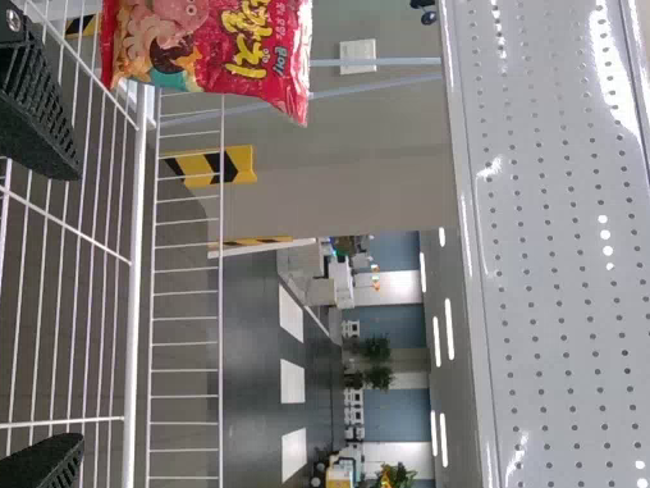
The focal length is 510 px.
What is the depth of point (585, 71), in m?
0.50
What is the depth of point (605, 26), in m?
0.51
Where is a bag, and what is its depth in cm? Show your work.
Location: (214, 45)
Edge pixels: (101, 62), (310, 62)
Size in pixels = 310 − 101 = 209 px
Real size ≈ 22.2 cm
Depth = focal length × real size ÷ size in pixels = 510 × 22.2 ÷ 209 = 54.2 cm
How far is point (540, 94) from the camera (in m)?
0.51
